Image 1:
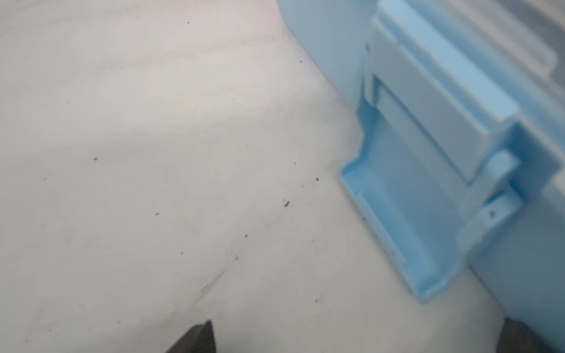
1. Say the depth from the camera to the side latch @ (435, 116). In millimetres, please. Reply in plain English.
The camera sees the side latch @ (435, 116) at a depth of 61 mm.
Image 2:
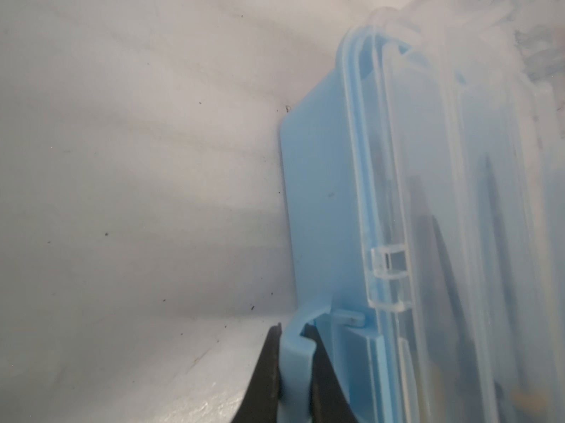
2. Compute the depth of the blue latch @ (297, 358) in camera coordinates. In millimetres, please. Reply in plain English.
The distance from the camera to the blue latch @ (297, 358) is 72 mm.
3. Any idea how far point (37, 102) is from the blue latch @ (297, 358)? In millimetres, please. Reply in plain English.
The distance from point (37, 102) to the blue latch @ (297, 358) is 136 mm.
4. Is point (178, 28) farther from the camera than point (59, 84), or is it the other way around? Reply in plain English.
Of point (178, 28) and point (59, 84), the camera is farther from point (178, 28).
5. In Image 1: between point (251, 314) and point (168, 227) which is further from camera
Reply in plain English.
From the camera's viewpoint, the farther of point (251, 314) and point (168, 227) is point (168, 227).
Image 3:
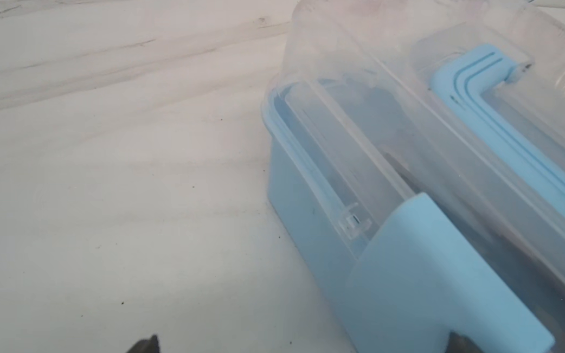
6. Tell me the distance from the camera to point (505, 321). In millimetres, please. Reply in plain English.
As far as I can tell, point (505, 321) is 90 mm from the camera.
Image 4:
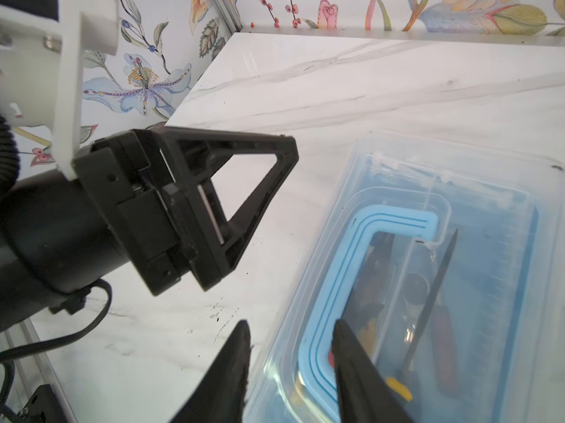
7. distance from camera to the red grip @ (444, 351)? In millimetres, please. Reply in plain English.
Relative to the camera, the red grip @ (444, 351) sits at a depth of 223 mm.
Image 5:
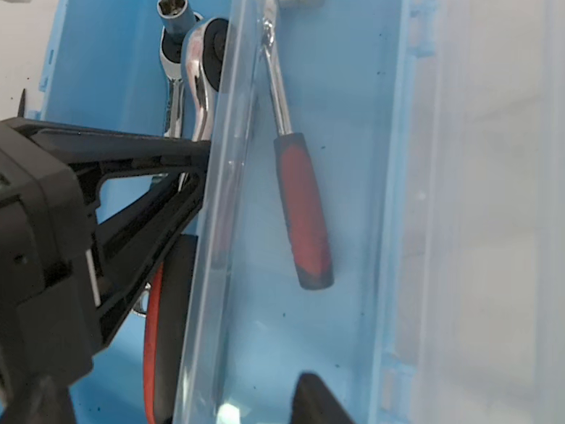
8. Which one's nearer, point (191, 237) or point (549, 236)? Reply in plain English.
Measured from the camera, the closer of point (191, 237) and point (549, 236) is point (191, 237).
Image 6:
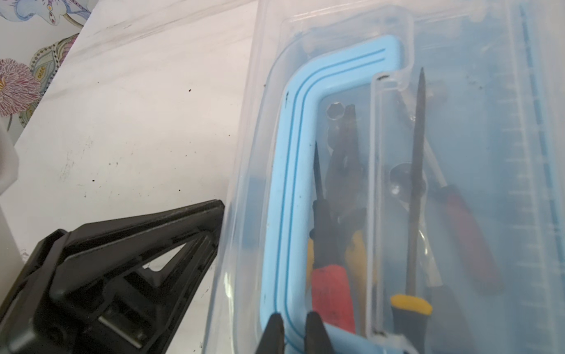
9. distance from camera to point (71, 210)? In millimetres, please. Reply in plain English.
From the lens, point (71, 210) is about 365 mm away.
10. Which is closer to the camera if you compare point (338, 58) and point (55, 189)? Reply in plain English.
Looking at point (338, 58) and point (55, 189), what sits nearer the lens is point (338, 58).
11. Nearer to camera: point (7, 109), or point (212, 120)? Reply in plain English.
Comparing point (7, 109) with point (212, 120), the nearer to the camera is point (212, 120).
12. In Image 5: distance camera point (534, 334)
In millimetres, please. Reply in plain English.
Point (534, 334) is at a depth of 239 mm.
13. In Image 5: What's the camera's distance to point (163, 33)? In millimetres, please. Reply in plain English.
From the lens, point (163, 33) is about 250 mm away.
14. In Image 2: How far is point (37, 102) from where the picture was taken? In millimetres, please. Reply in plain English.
Looking through the camera, point (37, 102) is about 100 mm away.
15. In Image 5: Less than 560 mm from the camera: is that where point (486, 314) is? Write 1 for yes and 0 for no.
1
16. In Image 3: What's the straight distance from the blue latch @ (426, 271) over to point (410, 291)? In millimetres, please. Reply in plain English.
distance from the blue latch @ (426, 271) to point (410, 291) is roughly 10 mm
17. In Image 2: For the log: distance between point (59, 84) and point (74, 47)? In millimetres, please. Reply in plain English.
The estimated distance from point (74, 47) to point (59, 84) is 18 mm.
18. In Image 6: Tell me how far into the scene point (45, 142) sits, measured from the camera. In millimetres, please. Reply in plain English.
From the lens, point (45, 142) is about 436 mm away.
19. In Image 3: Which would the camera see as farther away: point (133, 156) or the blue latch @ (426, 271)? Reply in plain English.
Between point (133, 156) and the blue latch @ (426, 271), the object deeper in the scene is point (133, 156).
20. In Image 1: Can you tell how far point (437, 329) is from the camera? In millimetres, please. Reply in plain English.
Point (437, 329) appears at a camera distance of 98 mm.
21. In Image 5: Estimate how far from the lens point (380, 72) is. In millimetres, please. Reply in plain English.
Measured from the camera, point (380, 72) is 252 mm away.
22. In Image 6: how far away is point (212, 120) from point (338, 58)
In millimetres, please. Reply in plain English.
A straight line from point (338, 58) to point (212, 120) would be 217 mm long.
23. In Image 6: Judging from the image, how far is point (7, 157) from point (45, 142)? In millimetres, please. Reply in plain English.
The distance of point (7, 157) from point (45, 142) is about 386 mm.
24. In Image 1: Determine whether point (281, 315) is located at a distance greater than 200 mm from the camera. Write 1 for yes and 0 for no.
0
